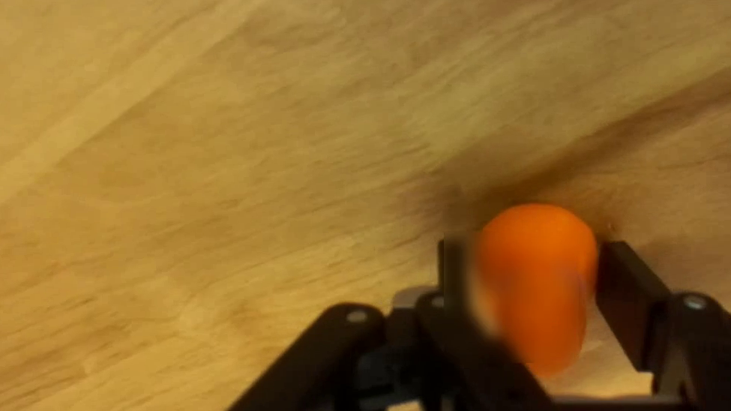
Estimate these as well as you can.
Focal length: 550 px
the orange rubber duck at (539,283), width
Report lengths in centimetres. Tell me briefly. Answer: 3.4cm, roughly.
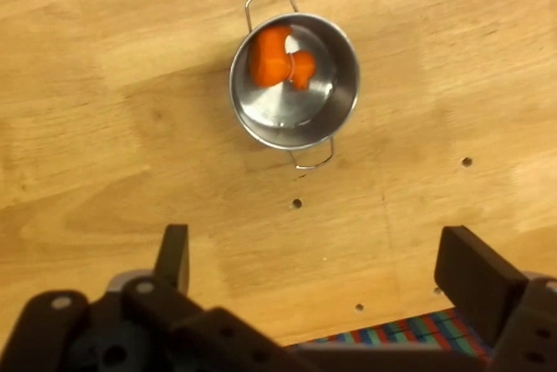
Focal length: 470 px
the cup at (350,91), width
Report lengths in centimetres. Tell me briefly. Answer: 10.4cm, roughly.
